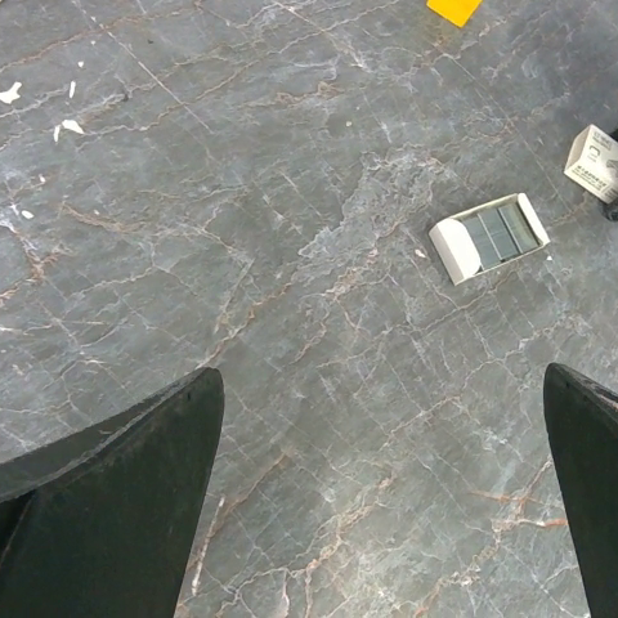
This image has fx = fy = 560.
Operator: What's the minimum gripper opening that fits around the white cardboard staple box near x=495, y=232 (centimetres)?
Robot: About 3.1 cm.
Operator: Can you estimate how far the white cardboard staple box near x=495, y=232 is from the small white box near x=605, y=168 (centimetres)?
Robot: About 9.9 cm.
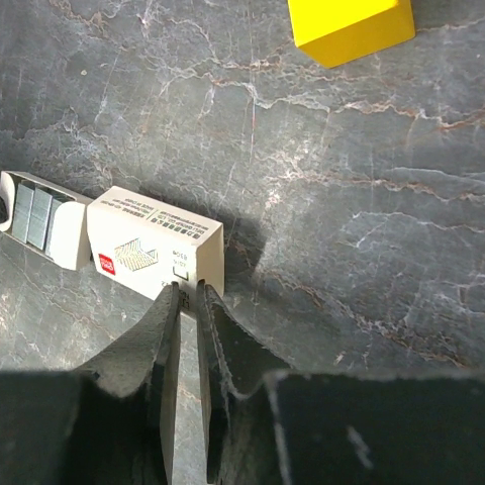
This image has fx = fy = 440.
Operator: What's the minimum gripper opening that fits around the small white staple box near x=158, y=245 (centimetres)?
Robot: About 3.3 cm.
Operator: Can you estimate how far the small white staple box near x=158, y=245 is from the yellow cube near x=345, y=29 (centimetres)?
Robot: About 8.3 cm.
